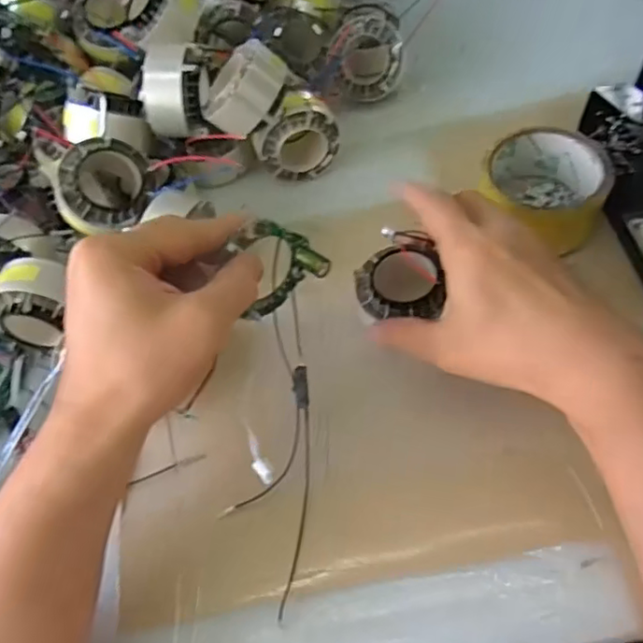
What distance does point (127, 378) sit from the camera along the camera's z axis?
26.6 centimetres

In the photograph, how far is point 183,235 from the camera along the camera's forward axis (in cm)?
30.2

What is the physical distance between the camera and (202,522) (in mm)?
369

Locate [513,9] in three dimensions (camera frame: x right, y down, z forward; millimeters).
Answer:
(193, -314, 608)

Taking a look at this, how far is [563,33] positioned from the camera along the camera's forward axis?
1.923 feet

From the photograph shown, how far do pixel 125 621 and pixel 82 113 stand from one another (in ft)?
1.159

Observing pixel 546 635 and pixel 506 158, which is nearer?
pixel 546 635

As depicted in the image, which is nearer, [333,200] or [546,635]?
[546,635]

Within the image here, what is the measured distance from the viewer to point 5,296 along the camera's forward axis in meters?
0.393

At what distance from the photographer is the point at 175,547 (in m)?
0.360

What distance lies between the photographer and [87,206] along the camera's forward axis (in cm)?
40.7

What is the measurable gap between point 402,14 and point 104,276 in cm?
43.0

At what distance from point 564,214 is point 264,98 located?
0.223m

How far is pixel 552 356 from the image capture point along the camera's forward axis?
0.295 m

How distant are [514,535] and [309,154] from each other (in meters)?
0.312

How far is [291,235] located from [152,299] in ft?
0.341

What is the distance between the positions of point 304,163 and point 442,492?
27.3 centimetres

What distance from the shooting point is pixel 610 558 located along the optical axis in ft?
1.061

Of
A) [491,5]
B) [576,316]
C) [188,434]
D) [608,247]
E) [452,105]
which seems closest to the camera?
[576,316]

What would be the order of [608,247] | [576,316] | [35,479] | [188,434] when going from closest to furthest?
[35,479] → [576,316] → [188,434] → [608,247]

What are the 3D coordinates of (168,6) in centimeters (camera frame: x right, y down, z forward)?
(-11.8, -24.3, 46.6)

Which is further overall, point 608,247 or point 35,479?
point 608,247

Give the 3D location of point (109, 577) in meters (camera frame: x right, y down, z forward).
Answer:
(-0.120, 0.145, 0.344)
